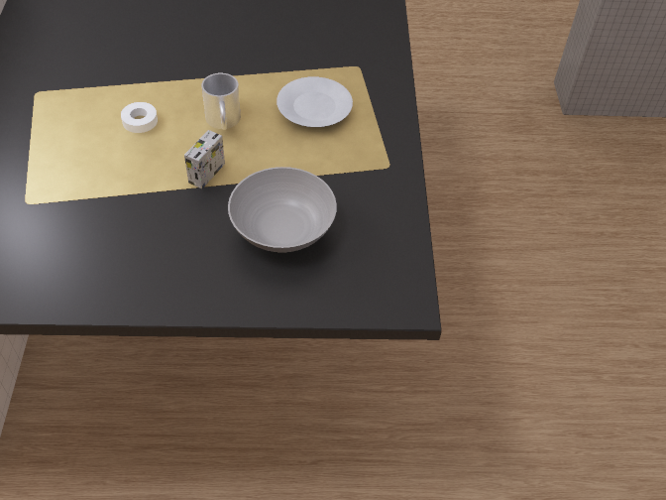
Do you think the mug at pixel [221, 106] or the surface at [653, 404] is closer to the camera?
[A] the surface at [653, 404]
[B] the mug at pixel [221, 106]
B
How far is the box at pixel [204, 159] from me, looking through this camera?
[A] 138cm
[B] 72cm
A
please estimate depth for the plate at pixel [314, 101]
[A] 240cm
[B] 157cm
B
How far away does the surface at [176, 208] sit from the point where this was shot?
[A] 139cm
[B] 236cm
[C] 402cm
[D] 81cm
A
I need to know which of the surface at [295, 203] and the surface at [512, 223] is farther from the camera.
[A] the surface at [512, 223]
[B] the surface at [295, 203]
A
